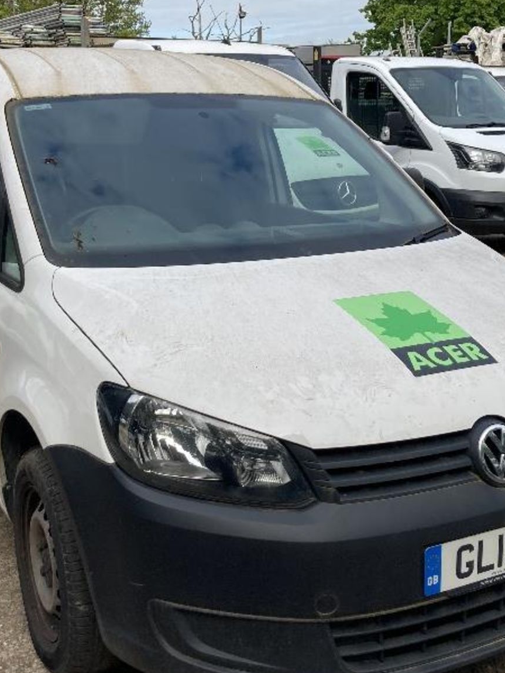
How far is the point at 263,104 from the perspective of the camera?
3756mm

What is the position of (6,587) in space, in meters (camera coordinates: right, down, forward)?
(-0.83, 0.84, 3.37)

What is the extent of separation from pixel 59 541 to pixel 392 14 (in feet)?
163

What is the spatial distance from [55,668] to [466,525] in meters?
1.22

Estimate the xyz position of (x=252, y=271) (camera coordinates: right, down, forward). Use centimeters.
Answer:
(0, -19, 288)

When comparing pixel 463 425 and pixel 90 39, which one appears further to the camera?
pixel 90 39

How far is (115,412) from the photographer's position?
235cm

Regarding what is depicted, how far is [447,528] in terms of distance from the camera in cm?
227

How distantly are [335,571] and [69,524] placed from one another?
721 mm

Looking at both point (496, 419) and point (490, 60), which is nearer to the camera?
point (496, 419)

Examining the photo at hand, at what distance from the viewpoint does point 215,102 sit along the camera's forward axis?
11.9 feet

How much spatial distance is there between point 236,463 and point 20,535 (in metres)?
0.99

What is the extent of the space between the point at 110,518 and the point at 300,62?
880 cm

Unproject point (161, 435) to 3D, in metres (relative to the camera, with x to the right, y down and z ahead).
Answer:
(-0.21, 0.23, 2.30)

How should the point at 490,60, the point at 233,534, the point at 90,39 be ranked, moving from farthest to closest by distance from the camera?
the point at 490,60 > the point at 90,39 > the point at 233,534

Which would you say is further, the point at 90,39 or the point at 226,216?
the point at 90,39

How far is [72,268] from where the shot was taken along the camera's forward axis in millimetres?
2807

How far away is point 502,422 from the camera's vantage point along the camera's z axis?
2.42 meters

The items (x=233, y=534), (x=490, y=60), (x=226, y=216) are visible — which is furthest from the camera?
(x=490, y=60)

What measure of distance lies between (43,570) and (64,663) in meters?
0.27

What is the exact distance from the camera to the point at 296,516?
2225 millimetres

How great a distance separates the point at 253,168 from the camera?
11.2 ft

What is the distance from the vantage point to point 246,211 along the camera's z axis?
3.24 metres
